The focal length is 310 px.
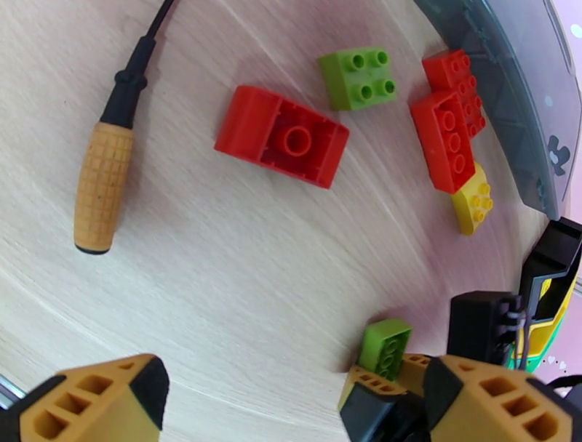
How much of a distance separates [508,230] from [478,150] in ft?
0.44

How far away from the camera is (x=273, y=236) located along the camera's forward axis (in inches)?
6.56

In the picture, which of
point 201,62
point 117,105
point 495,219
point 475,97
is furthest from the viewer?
point 495,219

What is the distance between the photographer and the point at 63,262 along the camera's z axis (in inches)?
4.75

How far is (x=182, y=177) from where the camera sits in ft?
0.45

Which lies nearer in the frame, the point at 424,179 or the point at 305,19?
the point at 305,19

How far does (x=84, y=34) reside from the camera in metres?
0.09

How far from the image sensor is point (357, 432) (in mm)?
179

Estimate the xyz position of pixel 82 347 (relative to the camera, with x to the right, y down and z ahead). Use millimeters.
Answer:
(-125, 71, 136)

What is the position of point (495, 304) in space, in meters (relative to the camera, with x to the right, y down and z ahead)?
(0.114, 0.043, 0.138)

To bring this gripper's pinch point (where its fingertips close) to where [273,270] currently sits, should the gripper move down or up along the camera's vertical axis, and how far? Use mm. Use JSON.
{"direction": "up", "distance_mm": 24}

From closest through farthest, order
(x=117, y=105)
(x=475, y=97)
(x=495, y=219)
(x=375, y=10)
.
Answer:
(x=117, y=105)
(x=375, y=10)
(x=475, y=97)
(x=495, y=219)

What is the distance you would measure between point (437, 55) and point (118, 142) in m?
0.20

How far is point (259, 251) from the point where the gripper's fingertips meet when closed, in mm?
86

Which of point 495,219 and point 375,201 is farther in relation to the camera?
point 495,219

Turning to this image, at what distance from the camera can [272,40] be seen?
0.13 m

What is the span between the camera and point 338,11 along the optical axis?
13.9 cm

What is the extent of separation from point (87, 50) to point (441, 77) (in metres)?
0.21

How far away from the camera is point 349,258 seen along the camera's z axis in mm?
194

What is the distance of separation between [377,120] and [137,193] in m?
0.14

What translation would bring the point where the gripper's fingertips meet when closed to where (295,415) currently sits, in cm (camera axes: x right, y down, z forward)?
(-0.1, 11.4, 13.6)

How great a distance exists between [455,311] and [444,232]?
92 mm

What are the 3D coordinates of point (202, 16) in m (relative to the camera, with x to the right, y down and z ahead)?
(-0.043, -0.101, 0.114)

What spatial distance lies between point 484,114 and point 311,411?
12.03 inches

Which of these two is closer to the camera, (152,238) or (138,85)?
(138,85)

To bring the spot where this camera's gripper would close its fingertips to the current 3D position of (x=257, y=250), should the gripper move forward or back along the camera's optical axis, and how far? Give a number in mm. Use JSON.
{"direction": "forward", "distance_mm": 75}

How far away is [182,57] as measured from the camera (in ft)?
0.39
